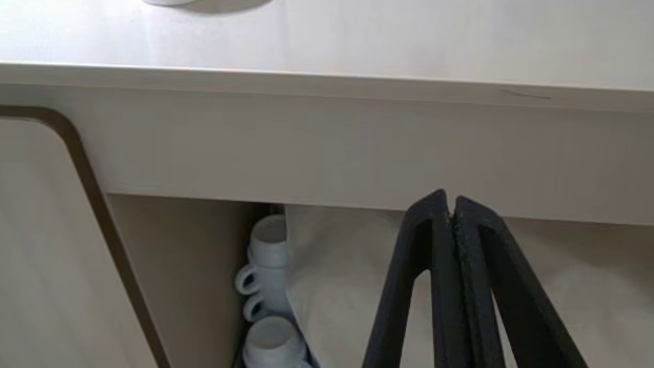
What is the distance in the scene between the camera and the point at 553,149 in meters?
0.41

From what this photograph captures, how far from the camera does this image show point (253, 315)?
831 millimetres

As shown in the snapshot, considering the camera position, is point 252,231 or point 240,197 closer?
point 240,197

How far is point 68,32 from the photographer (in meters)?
0.48

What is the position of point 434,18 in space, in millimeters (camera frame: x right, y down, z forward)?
(74, -110, 465)

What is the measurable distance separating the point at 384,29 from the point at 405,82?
0.06 metres

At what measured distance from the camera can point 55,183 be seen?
50.2 centimetres

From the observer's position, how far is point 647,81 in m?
0.39

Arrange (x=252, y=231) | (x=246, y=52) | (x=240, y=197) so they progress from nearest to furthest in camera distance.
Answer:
1. (x=246, y=52)
2. (x=240, y=197)
3. (x=252, y=231)

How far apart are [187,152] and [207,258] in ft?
0.84

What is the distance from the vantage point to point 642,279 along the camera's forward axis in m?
0.64

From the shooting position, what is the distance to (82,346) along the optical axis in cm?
62.2

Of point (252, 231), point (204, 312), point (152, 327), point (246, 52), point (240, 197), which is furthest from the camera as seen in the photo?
point (252, 231)

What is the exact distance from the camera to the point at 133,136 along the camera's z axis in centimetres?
48.0

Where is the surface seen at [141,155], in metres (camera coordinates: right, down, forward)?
(-0.125, -0.019, 0.488)

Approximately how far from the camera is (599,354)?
656 millimetres

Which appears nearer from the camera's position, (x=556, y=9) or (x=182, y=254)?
(x=556, y=9)

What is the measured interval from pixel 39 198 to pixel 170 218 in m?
0.13

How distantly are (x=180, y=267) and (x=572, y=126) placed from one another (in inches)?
15.52

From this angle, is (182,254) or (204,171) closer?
(204,171)

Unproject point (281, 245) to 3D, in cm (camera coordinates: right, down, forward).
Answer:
(-4.9, 7.0, 77.8)

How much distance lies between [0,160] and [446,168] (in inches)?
12.10

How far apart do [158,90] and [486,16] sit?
220 millimetres
